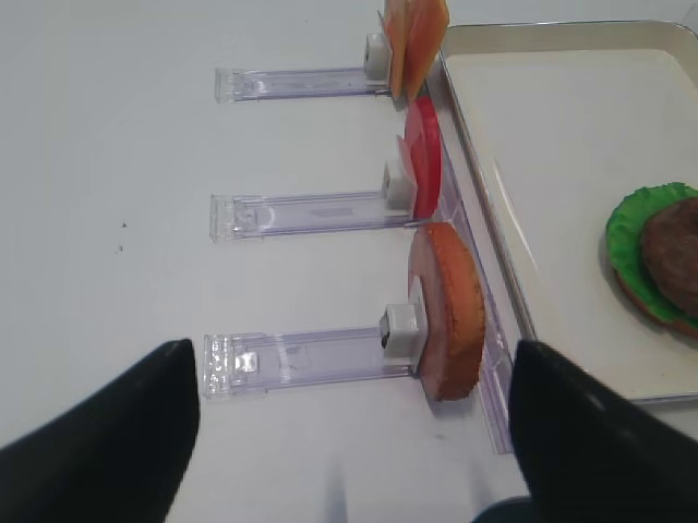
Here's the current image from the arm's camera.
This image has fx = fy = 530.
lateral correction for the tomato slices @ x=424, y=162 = right
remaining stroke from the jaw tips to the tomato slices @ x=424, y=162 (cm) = 23
